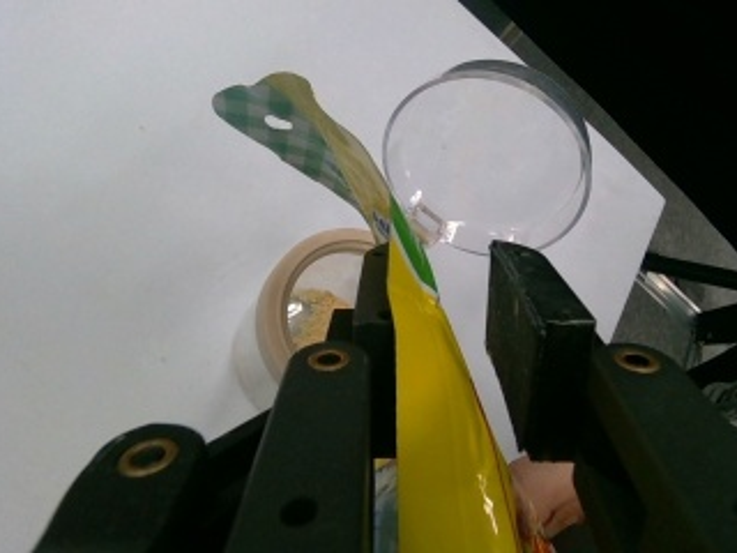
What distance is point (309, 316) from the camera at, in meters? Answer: 0.294 meters
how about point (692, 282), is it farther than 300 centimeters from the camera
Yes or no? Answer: No
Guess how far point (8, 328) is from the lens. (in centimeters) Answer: 24.3 centimeters
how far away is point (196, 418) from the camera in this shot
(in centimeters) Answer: 26.0 centimeters
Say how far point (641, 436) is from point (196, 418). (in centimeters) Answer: 24.0 centimeters
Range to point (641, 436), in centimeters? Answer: 5.8 centimeters
